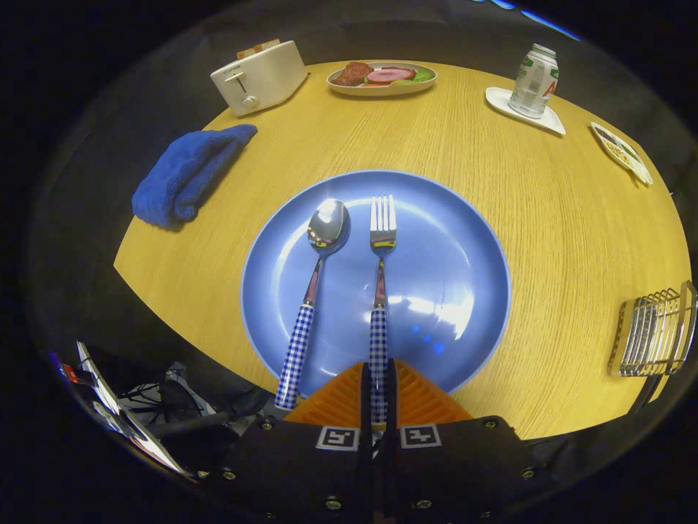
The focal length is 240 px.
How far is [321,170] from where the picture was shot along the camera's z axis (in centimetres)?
24.7

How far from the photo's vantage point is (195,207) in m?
0.269

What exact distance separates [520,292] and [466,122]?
262 millimetres

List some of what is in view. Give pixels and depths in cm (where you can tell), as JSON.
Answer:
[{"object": "can", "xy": [534, 80]}, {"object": "wooden worktop", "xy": [563, 211], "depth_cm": 17.2}, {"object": "toaster", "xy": [259, 76]}, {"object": "blue plate", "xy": [451, 240], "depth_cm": 18.1}, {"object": "spoon", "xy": [313, 291], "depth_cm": 17.4}, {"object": "blue cloth", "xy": [189, 175]}]

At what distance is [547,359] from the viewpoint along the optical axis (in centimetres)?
13.2

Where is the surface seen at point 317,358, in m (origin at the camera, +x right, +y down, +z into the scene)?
(-0.026, 0.085, 0.170)

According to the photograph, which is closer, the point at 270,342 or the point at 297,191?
the point at 270,342

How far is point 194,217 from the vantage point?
271 millimetres

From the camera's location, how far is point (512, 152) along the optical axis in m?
0.210

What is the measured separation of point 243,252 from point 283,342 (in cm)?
11.3

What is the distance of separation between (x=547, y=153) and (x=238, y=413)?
0.862 meters

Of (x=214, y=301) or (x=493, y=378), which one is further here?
(x=214, y=301)

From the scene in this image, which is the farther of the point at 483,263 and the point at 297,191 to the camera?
the point at 297,191

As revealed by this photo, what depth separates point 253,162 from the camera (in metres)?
0.284

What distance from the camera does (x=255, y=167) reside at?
0.278 meters

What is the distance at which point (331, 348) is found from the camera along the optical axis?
0.565ft

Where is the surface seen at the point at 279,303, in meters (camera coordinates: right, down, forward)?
(-0.059, 0.039, 0.192)

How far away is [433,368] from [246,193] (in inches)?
11.21
